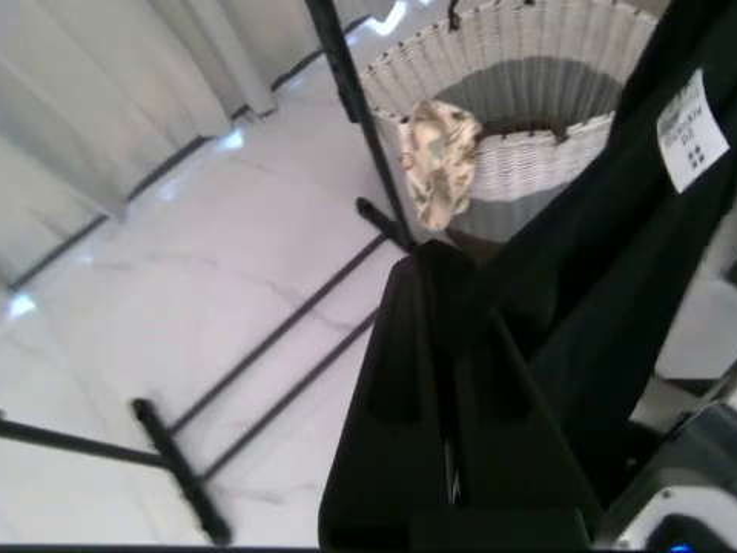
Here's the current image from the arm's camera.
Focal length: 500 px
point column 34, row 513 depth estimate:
1.1 meters.
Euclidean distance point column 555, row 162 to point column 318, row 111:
0.9 meters.
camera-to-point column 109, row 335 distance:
1.3 meters.
